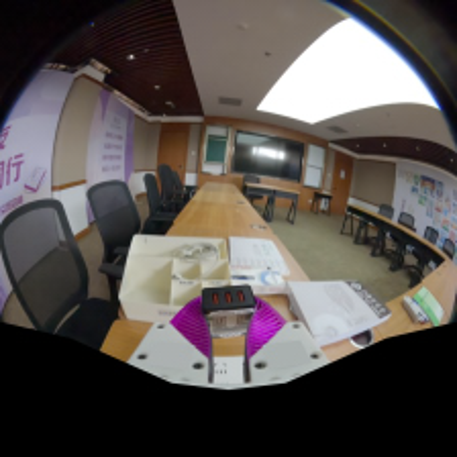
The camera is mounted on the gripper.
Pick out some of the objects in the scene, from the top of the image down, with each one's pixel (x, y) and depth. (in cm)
1. purple banner: [113, 123]; 238.3 cm
2. wooden door: [172, 151]; 482.6 cm
3. large black display screen: [254, 154]; 497.4 cm
4. wooden door: [343, 164]; 537.6 cm
5. black mesh office chair: [249, 178]; 446.6 cm
6. black mesh office chair: [174, 198]; 206.0 cm
7. black mesh office chair: [115, 211]; 95.7 cm
8. black mesh office chair: [160, 219]; 125.6 cm
9. coiled white cable: [198, 251]; 38.4 cm
10. white booklet: [245, 254]; 59.4 cm
11. beige compartment storage box: [164, 274]; 35.4 cm
12. white paper box: [260, 280]; 41.3 cm
13. white booklet: [331, 311]; 31.8 cm

